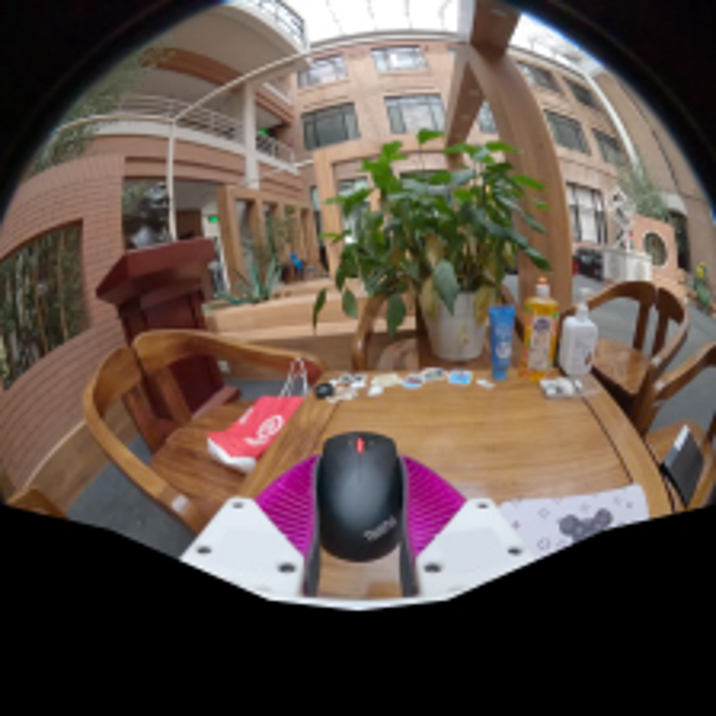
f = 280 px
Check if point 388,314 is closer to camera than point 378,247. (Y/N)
Y
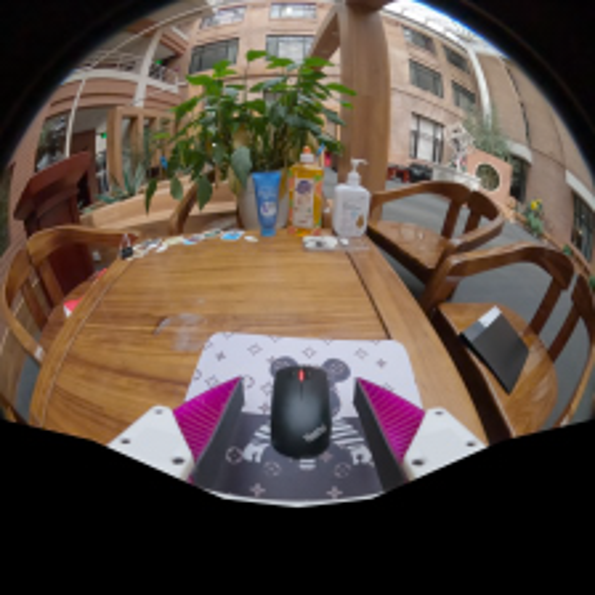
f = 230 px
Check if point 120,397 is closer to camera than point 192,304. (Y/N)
Y
